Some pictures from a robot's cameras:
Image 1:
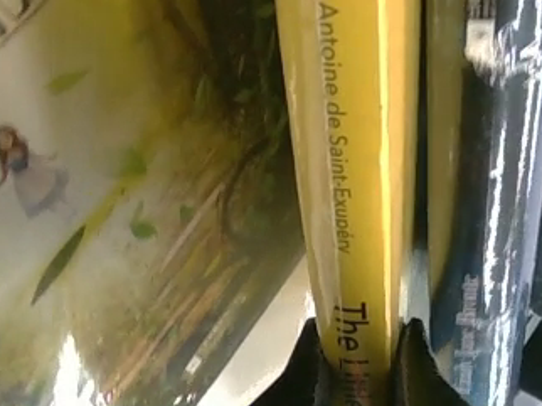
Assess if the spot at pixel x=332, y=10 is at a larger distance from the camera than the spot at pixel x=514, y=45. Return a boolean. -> False
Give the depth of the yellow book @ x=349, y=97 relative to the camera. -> 9.3 cm
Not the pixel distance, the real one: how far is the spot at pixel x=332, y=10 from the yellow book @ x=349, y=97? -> 1.2 cm
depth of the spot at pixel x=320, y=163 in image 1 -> 10.0 cm
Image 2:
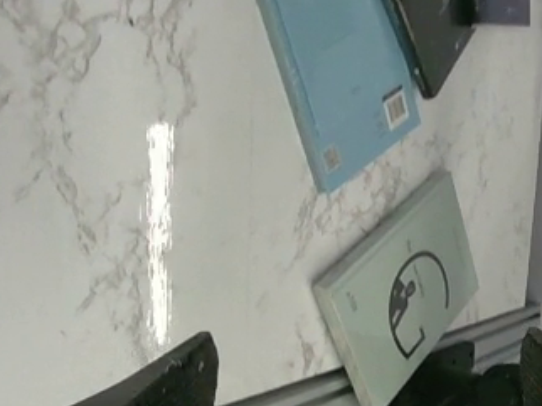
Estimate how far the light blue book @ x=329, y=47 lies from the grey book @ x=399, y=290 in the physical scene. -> 23.8 cm
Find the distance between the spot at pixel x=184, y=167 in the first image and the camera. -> 15.5 cm
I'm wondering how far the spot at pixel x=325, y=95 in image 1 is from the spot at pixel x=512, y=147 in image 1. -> 6.2 cm
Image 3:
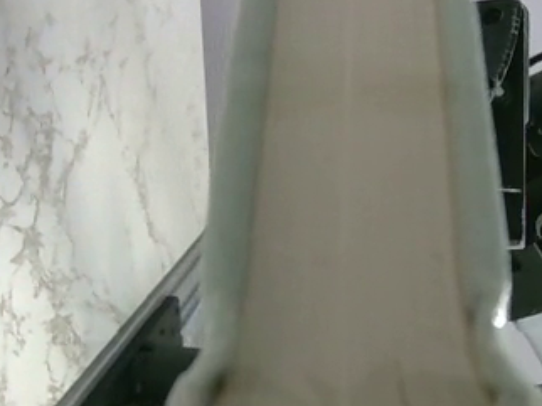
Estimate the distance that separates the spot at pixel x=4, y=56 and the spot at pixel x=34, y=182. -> 7.6 cm
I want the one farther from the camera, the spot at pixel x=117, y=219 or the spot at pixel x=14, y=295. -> The spot at pixel x=117, y=219
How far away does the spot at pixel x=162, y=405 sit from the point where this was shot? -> 54.8 cm
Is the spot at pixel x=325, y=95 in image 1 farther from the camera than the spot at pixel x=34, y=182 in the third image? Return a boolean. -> False
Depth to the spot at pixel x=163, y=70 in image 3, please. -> 63.1 cm
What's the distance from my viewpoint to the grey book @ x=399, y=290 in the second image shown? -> 62.5 cm
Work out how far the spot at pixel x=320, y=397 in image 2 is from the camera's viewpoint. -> 59.2 cm
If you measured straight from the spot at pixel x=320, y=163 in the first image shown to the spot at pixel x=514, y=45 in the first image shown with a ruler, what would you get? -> 5.3 cm
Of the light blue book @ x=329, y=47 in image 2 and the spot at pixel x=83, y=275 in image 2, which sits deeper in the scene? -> The light blue book @ x=329, y=47 in image 2
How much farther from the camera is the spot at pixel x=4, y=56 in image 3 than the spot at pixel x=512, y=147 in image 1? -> 25.9 cm
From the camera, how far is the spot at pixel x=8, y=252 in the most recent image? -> 40.4 cm
